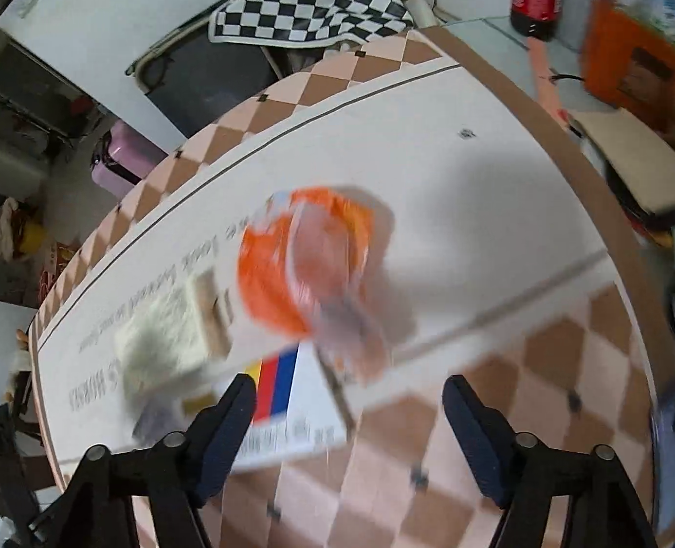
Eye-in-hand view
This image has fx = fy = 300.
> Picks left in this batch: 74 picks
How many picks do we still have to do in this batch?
There are 74 picks left.
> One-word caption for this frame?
Tabletop
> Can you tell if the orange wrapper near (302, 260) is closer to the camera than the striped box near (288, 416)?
yes
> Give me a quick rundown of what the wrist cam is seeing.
The gripper is over a table with a white and brown diamond-patterned cover. A crumpled orange and clear package, a cream-coloured packet and a white box with coloured stripes sit on it. Around the table there's a dark chair, a pink case on the floor and some clutter on the right.
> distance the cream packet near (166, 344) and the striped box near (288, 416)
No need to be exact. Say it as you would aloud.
one hundred forty millimetres
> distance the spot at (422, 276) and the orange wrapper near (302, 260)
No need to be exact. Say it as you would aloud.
eighty-five millimetres
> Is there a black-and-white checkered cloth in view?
Yes, at the top.
